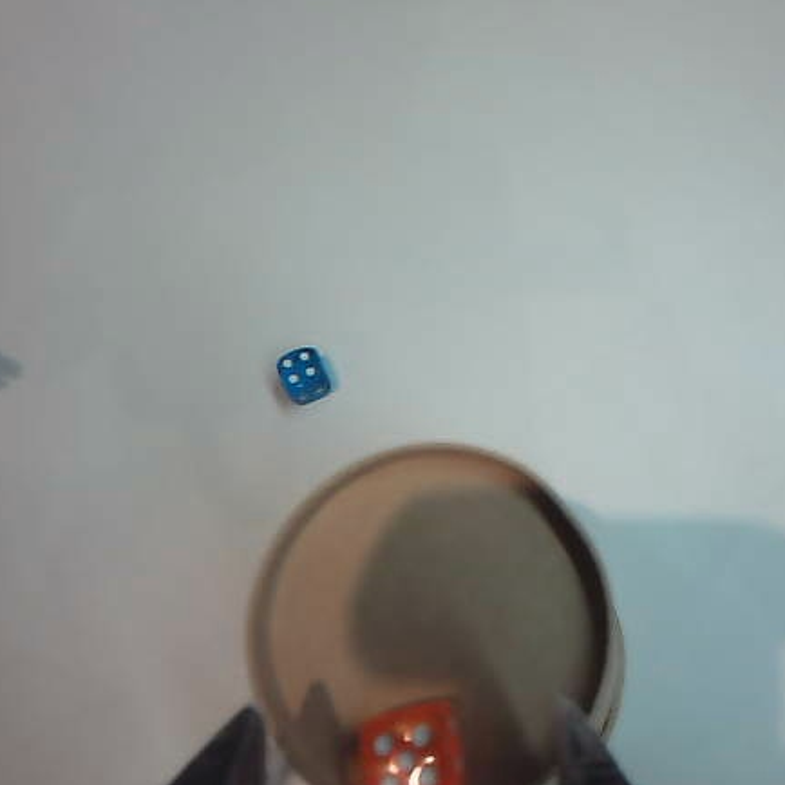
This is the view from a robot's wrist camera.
| the orange dice depth along approach from the fingertips (centimeters) | 1 |
| the blue die offset from gripper (L/R) (centimeters; count right as positive) | -4 |
| end effector centering move for the orange dice (centimeters; positive means right and down) | 0, 2 |
| the blue die along-axis offset from the jaw tips (centimeters) | 13 |
